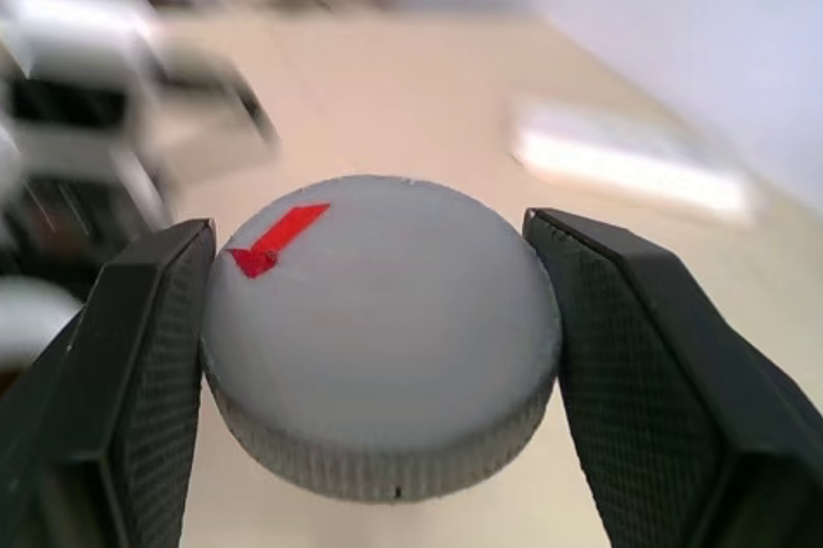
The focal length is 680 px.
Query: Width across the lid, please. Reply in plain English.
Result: Approximately 44 millimeters.
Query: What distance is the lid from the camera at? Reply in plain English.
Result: Roughly 85 millimeters from the viewpoint.
